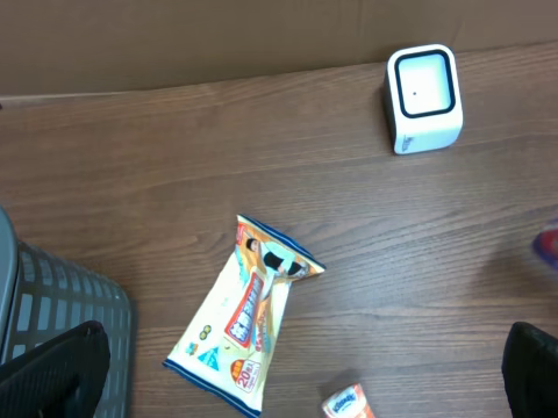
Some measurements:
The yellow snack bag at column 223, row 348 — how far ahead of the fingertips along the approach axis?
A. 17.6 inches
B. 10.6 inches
B
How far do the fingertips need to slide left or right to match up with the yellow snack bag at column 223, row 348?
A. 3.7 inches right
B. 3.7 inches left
B
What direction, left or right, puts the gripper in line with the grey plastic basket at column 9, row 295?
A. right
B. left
B
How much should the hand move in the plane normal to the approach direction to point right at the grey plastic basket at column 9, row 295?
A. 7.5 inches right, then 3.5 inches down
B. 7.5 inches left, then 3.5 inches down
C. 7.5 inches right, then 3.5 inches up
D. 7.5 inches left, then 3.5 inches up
B
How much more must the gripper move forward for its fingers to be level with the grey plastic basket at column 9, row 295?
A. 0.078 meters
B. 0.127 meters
B
